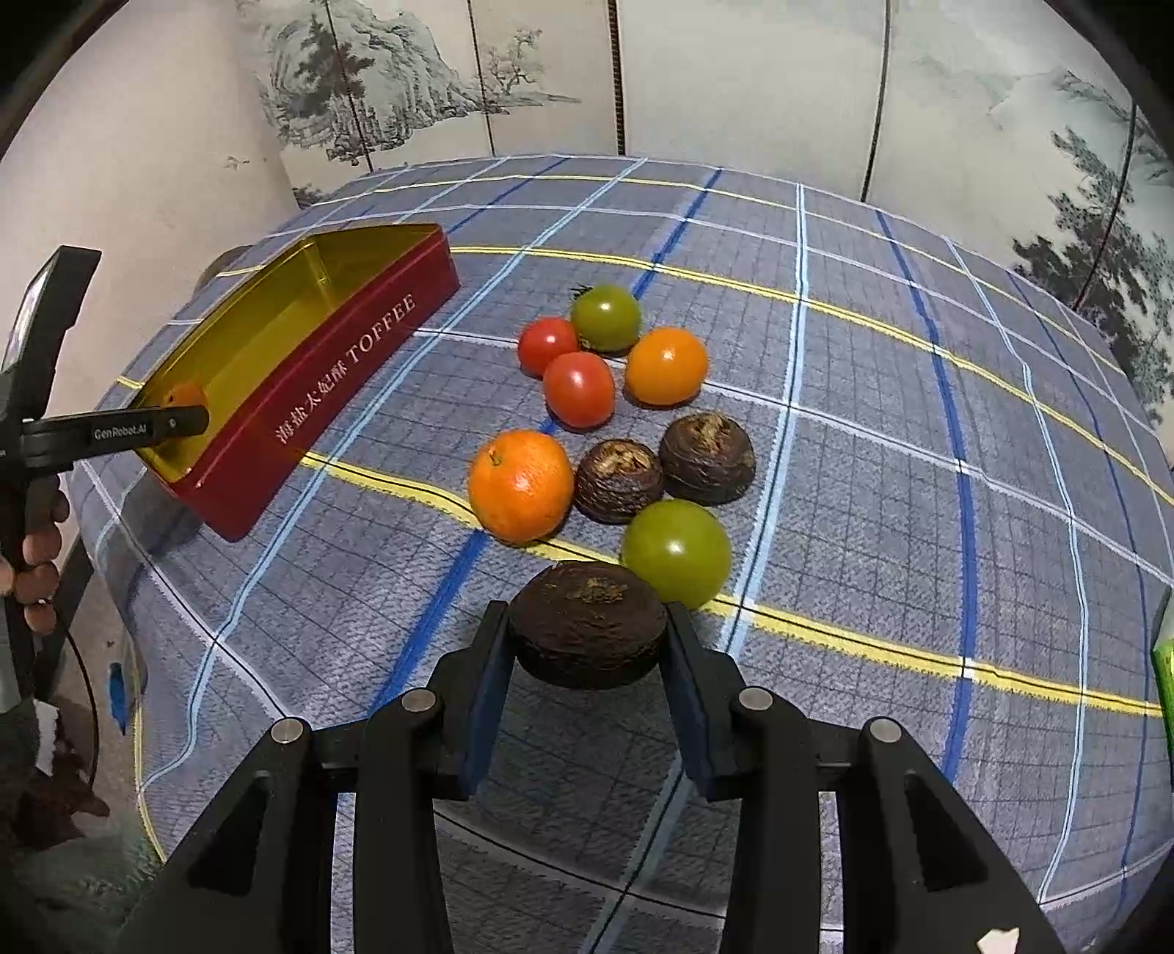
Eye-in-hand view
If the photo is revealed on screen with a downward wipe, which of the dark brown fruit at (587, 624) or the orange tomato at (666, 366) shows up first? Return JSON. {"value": "the orange tomato"}
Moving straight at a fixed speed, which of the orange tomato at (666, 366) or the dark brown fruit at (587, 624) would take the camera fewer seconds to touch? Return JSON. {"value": "the dark brown fruit"}
